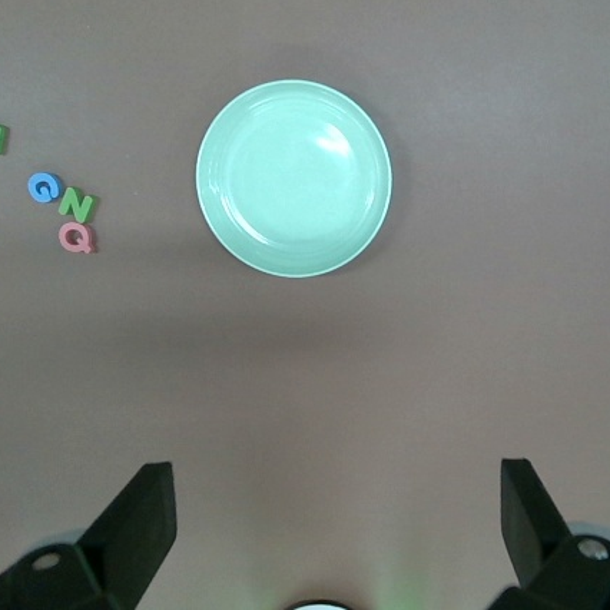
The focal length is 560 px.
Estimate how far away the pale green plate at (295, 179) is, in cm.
56.6
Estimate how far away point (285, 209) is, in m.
0.588
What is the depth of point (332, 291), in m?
0.608
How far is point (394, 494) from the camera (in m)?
0.653
